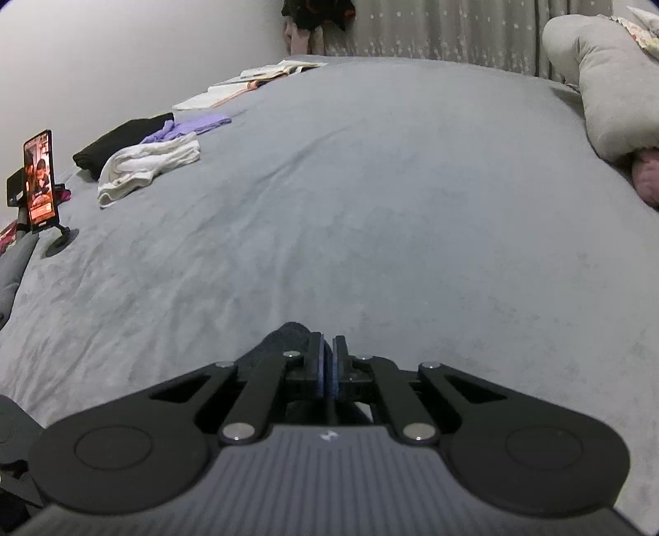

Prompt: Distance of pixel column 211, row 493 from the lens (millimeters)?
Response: 36 mm

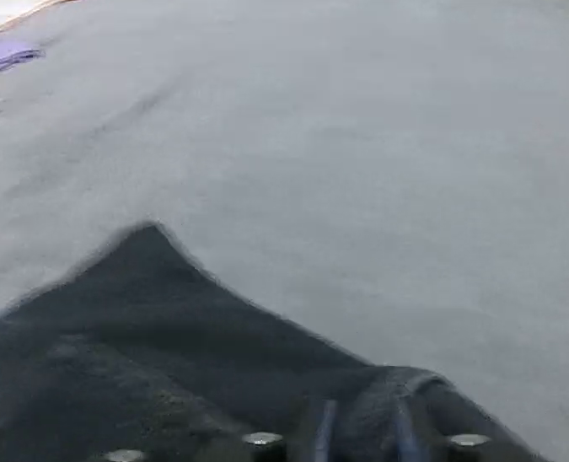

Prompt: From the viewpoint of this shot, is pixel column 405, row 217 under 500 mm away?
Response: yes

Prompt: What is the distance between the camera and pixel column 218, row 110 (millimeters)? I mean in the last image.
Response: 546 mm

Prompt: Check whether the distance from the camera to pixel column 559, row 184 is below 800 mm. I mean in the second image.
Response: yes

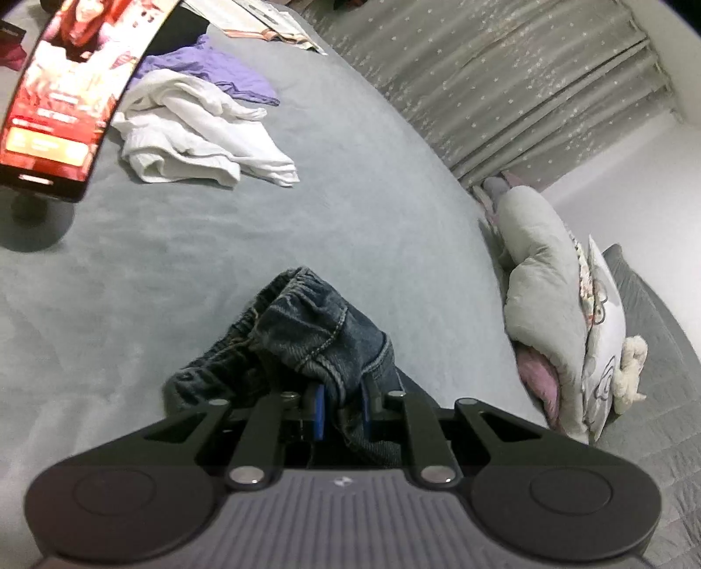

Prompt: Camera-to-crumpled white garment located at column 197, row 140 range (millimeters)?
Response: 276 mm

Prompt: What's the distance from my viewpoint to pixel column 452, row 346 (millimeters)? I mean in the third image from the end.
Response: 179 mm

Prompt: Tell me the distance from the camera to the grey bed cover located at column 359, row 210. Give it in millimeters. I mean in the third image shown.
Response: 501 mm

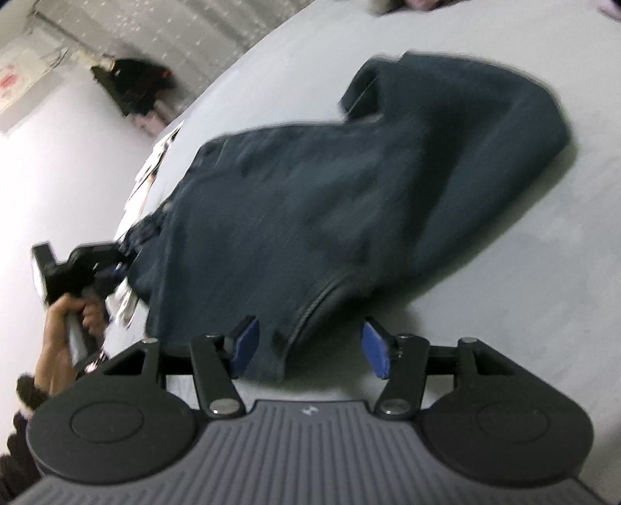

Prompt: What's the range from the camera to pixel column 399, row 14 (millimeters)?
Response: 371 mm

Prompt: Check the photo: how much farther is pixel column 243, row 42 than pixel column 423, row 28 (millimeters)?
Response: 1594 mm

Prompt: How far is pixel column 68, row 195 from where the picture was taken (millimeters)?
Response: 1546 mm

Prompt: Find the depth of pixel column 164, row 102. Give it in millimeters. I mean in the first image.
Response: 1537 mm

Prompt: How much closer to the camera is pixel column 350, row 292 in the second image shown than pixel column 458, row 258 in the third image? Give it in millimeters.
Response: 459 mm

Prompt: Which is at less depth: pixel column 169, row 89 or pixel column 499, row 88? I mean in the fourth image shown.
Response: pixel column 499, row 88

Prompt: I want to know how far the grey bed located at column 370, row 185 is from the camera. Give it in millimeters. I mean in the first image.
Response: 326 mm

